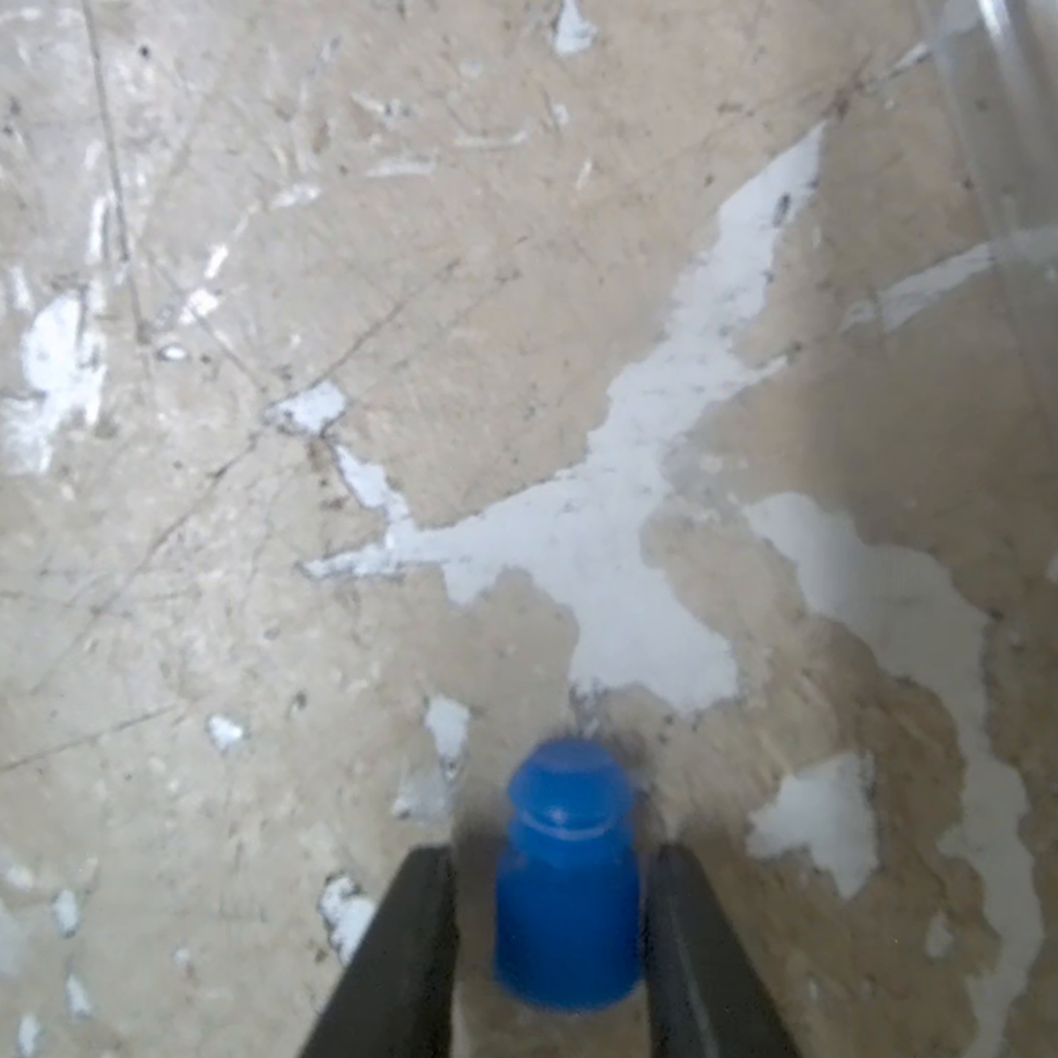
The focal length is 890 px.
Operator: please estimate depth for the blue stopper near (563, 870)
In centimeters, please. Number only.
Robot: 9.0
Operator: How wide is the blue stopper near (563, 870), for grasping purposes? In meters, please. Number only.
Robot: 0.015
